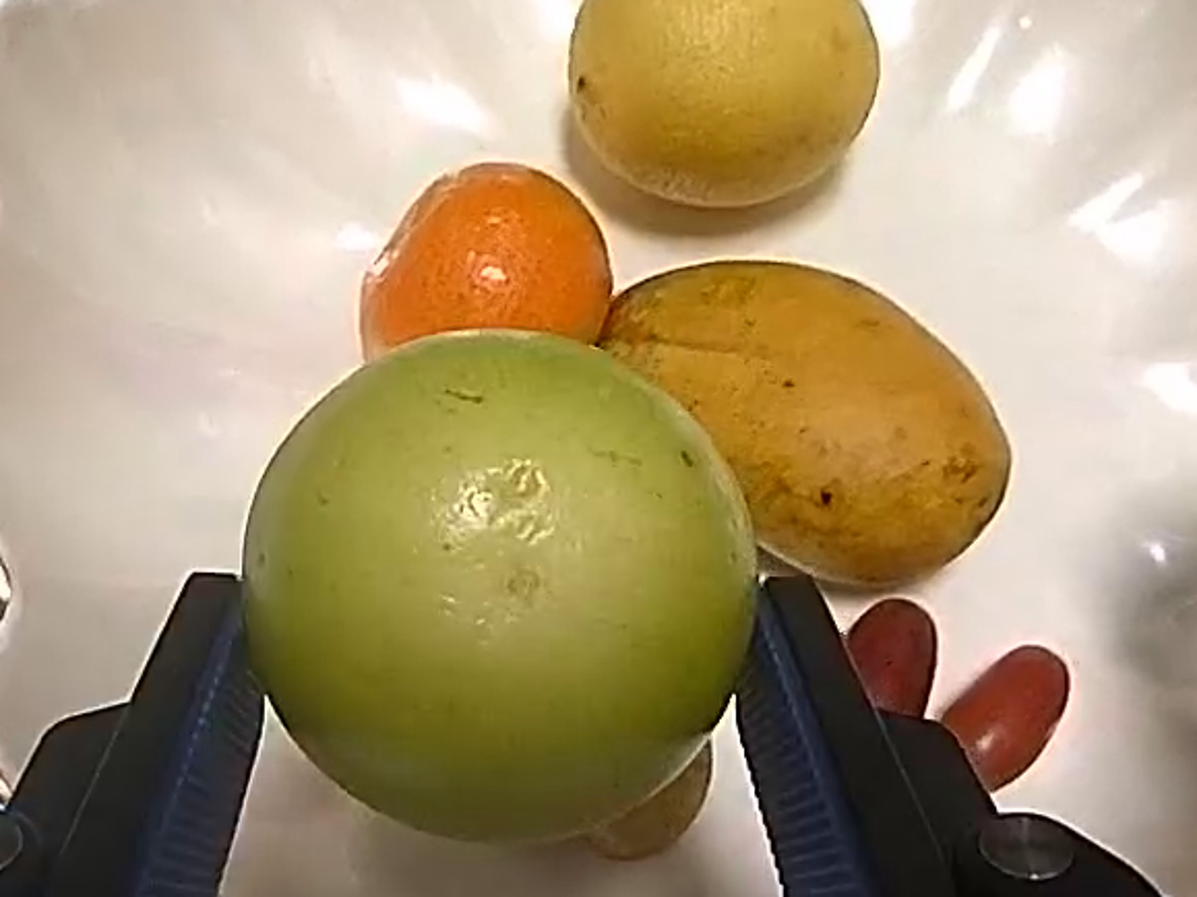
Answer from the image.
**if the fingers only open to 3cm, is the large green round fruit located at 495,544 too wide for them? Return a boolean.**
True

**To get the large green round fruit located at 495,544 over to the lemon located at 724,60, would it have to move closer to the camera or farther from the camera?**
Farther.

**Would a person carrying the large green round fruit located at 495,544 over to the white scalloped bowl located at 1150,199 have to move it toward the right or the left side of the photo?**
Right.

**Determine whether the large green round fruit located at 495,544 is down or up from the tangerine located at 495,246 in the image.**
Down.

**Could you check if the large green round fruit located at 495,544 is to the left or right of the lemon in this image?**
Left.

**Toward the lemon: must the tangerine shift left or right in the frame?**
Right.

